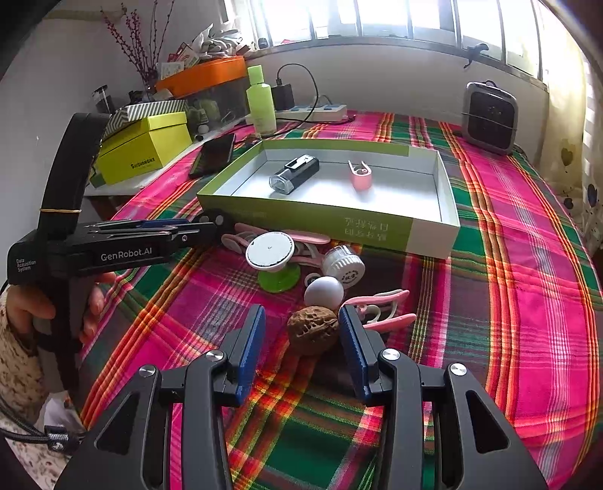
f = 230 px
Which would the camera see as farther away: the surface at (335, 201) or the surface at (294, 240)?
surface at (335, 201)
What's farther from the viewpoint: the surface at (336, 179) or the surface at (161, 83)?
surface at (161, 83)
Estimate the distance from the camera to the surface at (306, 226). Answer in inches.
7.6
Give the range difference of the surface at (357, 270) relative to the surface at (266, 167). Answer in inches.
-6.3
